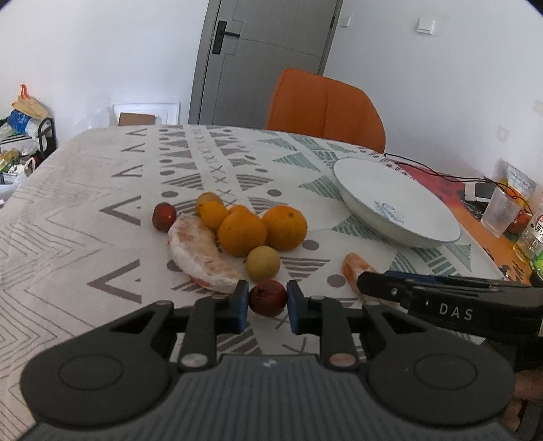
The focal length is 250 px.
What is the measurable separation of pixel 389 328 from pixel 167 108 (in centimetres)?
170.9

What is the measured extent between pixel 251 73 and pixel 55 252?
1.663 m

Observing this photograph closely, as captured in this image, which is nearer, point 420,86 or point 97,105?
point 420,86

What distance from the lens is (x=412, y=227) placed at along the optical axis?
31.8 cm

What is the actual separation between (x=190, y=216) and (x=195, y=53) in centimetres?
154.9

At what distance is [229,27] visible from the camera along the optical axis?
120.4 centimetres

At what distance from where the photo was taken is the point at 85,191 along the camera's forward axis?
22.9 cm

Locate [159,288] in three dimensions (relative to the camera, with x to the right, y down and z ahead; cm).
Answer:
(-7.9, 4.4, 16.7)

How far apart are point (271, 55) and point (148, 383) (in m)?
1.802

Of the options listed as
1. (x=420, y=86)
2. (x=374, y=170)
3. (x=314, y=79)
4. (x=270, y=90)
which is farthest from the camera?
(x=270, y=90)

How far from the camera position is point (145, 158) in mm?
315

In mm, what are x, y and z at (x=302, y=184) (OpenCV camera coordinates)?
(45, -58, 340)

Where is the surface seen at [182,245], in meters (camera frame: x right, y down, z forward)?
(-0.064, 0.013, 0.180)

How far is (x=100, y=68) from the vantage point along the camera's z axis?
3.546 feet

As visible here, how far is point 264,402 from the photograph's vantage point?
0.147 ft

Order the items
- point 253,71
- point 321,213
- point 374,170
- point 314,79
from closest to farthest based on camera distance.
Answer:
point 321,213 < point 374,170 < point 314,79 < point 253,71

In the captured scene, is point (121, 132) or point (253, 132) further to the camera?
point (253, 132)

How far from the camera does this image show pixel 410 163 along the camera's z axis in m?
0.696

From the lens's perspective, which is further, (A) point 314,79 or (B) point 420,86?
(B) point 420,86

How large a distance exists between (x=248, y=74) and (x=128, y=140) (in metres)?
1.393

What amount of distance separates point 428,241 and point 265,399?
263mm

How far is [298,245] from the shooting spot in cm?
24.0

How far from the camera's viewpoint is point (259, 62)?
141.8cm
